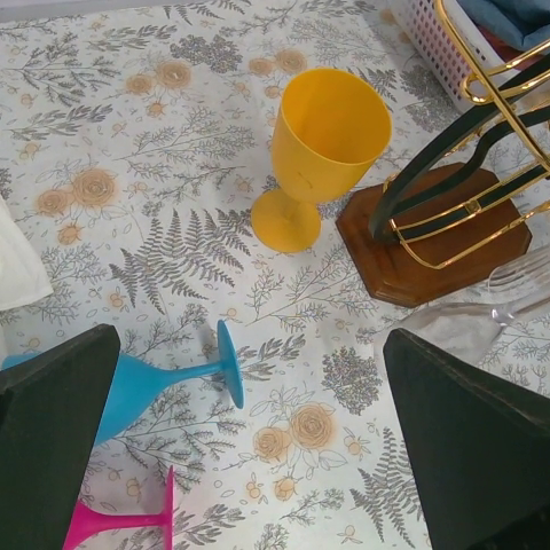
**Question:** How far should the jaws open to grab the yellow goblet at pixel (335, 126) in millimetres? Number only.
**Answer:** 71

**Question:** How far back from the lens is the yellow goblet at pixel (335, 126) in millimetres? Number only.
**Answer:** 364

